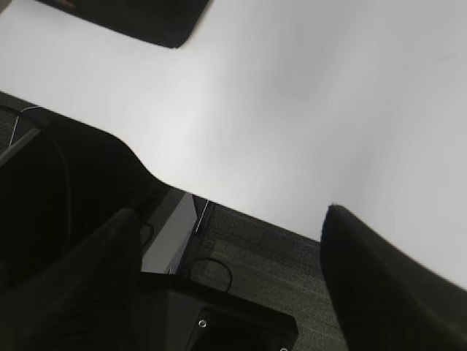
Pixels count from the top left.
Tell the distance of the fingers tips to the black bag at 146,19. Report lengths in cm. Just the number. 20.4
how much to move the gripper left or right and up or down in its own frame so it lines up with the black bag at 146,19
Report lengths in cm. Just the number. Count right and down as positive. (-5.9, -5.9)
